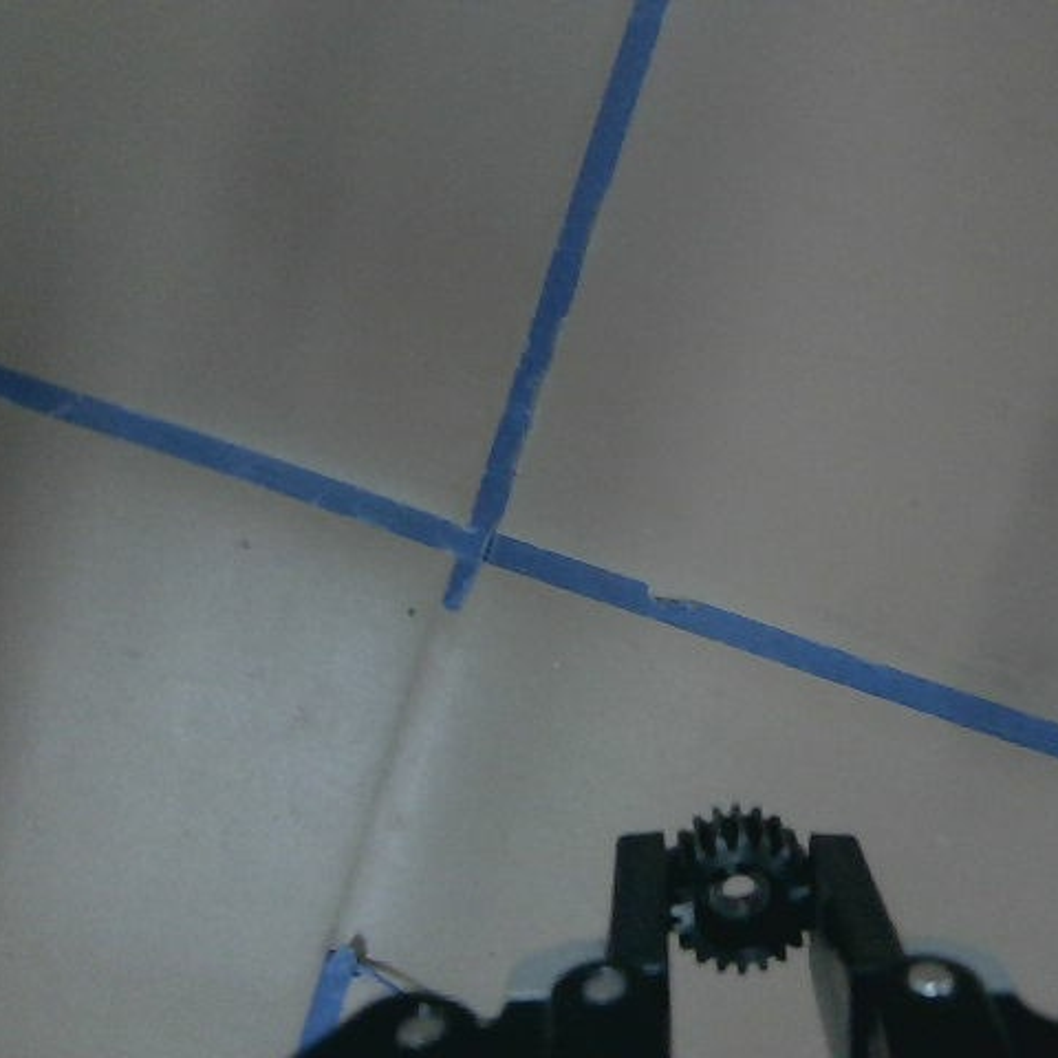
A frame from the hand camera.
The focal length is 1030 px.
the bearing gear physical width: 1.9 centimetres.
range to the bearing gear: 14.4 centimetres.
